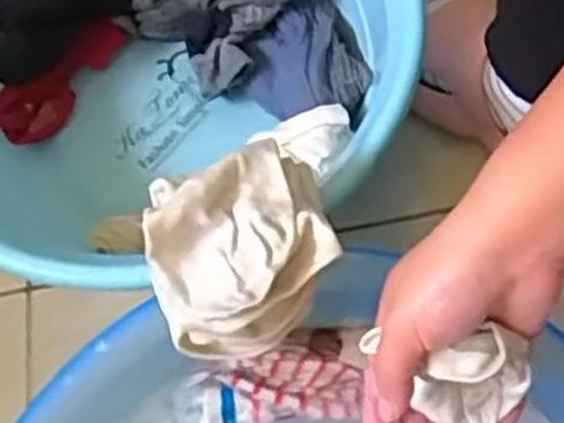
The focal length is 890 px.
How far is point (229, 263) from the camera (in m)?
0.426
